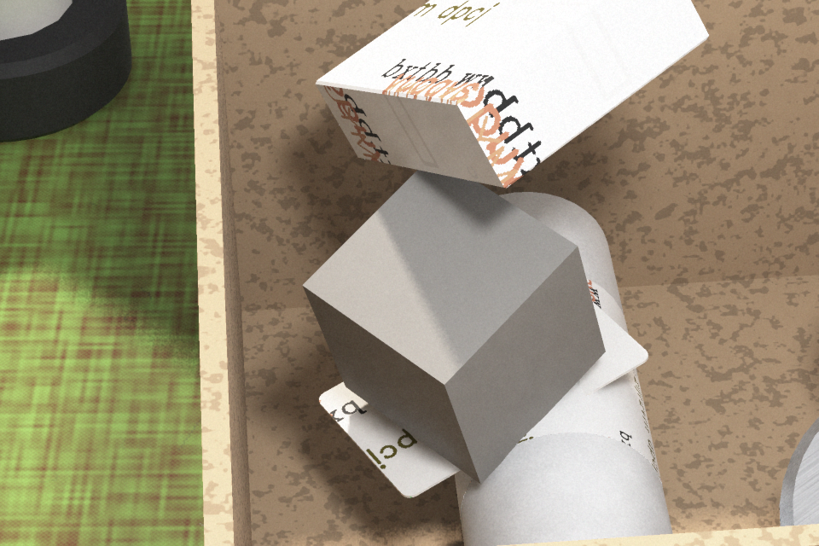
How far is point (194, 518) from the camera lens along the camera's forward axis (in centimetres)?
80.9

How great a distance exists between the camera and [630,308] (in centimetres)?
88.0

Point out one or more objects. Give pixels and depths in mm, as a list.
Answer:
- block [457,317]: 708 mm

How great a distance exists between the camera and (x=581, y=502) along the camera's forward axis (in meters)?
0.723

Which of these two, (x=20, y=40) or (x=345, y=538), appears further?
(x=20, y=40)

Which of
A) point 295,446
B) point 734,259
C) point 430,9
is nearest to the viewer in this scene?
point 430,9

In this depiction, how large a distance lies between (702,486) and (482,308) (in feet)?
0.455

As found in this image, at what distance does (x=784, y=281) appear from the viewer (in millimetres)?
890

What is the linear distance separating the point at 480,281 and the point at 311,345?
0.542ft

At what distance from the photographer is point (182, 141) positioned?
0.965m

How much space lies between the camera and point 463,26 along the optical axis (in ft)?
2.401

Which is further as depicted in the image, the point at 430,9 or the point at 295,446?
the point at 295,446

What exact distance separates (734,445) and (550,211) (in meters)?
0.095

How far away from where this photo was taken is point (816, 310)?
2.880ft

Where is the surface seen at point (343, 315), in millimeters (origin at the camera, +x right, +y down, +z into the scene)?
(-18, 12, 717)

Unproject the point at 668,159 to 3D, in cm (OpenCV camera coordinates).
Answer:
(8.5, -3.8, 85.7)

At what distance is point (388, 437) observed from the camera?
760 mm
